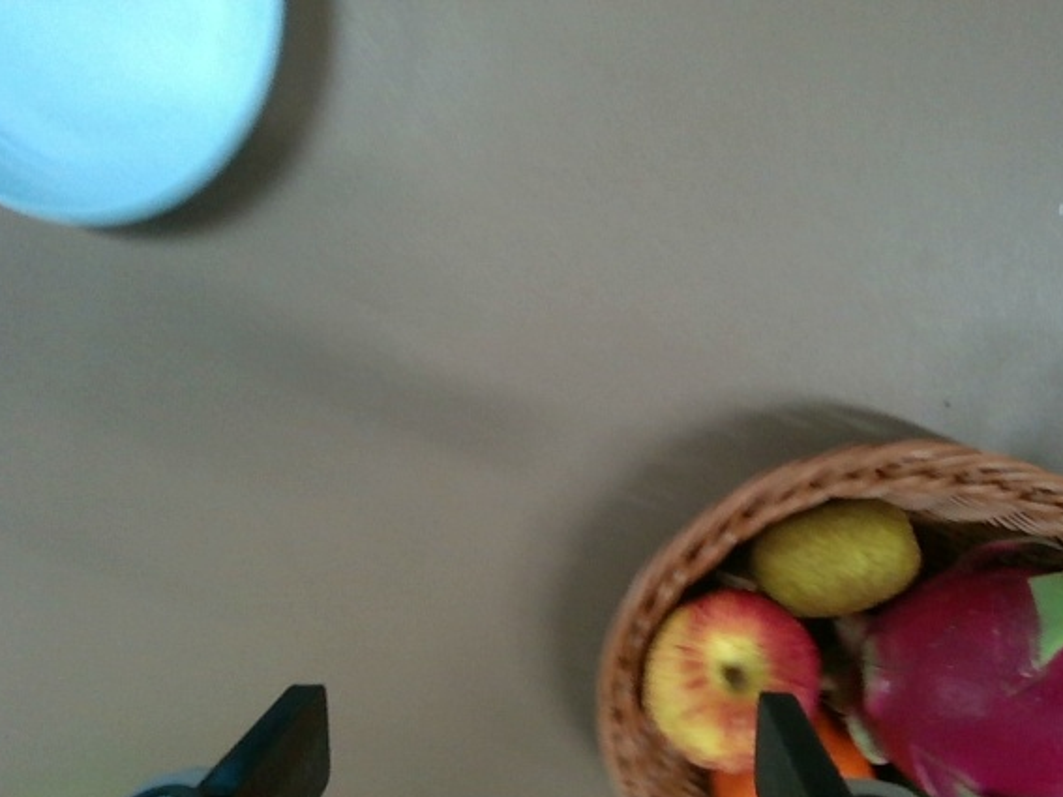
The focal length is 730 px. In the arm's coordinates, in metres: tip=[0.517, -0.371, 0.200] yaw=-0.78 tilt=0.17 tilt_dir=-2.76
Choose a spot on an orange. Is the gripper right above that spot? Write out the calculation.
Orange: pixel (735, 796)
Spot straight below the gripper: (594, 485)
Error right in the image ≈ 0.063 m
Error up in the image ≈ -0.121 m
Image right, in the arm's axes = (cos(yaw), sin(yaw)) = (cos(-0.78), sin(-0.78)) = (0.711, -0.703)
Image up, in the arm's axes = (-sin(yaw), cos(yaw)) = (0.703, 0.711)
Move = error right * image right + error up * image up = 0.063 * (0.711, -0.703) + (-0.121) * (0.703, 0.711) = (-0.040, -0.130) m
Target = tip + move = (0.517, -0.371) + (-0.040, -0.130) = (0.477, -0.501) m
Length of the move = sqrt((-0.040)^2 + (-0.130)^2) = 0.136 m
Lined up (within 0.02 m)? 0.136 >= 0.02, so no
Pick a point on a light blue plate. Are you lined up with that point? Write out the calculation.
Light blue plate: pixel (119, 102)
Spot straight below the gripper: (594, 485)
Error right in the image ≈ -0.208 m
Error up in the image ≈ 0.181 m
Image right, in the arm's axes = (cos(yaw), sin(yaw)) = (cos(-0.78), sin(-0.78)) = (0.711, -0.703)
Image up, in the arm's axes = (-sin(yaw), cos(yaw)) = (0.703, 0.711)
Move = error right * image right + error up * image up = -0.208 * (0.711, -0.703) + 0.181 * (0.703, 0.711) = (-0.021, 0.275) m
Target = tip + move = (0.517, -0.371) + (-0.021, 0.275) = (0.496, -0.096) m
Length of the move = sqrt((-0.021)^2 + 0.275^2) = 0.276 m
Lined up (within 0.02 m)? 0.276 >= 0.02, so no
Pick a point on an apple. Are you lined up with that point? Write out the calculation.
Apple: pixel (730, 646)
Spot straight below the gripper: (594, 485)
Error right in the image ≈ 0.058 m
Error up in the image ≈ -0.044 m
Image right, in the arm's axes = (cos(yaw), sin(yaw)) = (cos(-0.78), sin(-0.78)) = (0.711, -0.703)
Image up, in the arm's axes = (-sin(yaw), cos(yaw)) = (0.703, 0.711)
Move = error right * image right + error up * image up = 0.058 * (0.711, -0.703) + (-0.044) * (0.703, 0.711) = (0.010, -0.072) m
Target = tip + move = (0.517, -0.371) + (0.010, -0.072) = (0.527, -0.443) m
Length of the move = sqrt(0.010^2 + (-0.072)^2) = 0.073 m
Lined up (within 0.02 m)? 0.073 >= 0.02, so no
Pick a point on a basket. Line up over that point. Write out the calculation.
Basket: pixel (964, 496)
Spot straight below the gripper: (594, 485)
Error right in the image ≈ 0.152 m
Error up in the image ≈ 0.011 m
Image right, in the arm's axes = (cos(yaw), sin(yaw)) = (cos(-0.78), sin(-0.78)) = (0.711, -0.703)
Image up, in the arm's axes = (-sin(yaw), cos(yaw)) = (0.703, 0.711)
Move = error right * image right + error up * image up = 0.152 * (0.711, -0.703) + 0.011 * (0.703, 0.711) = (0.116, -0.099) m
Target = tip + move = (0.517, -0.371) + (0.116, -0.099) = (0.633, -0.470) m
Length of the move = sqrt(0.116^2 + (-0.099)^2) = 0.153 m
Already lined up (within 0.02 m)? 0.153 >= 0.02, so no
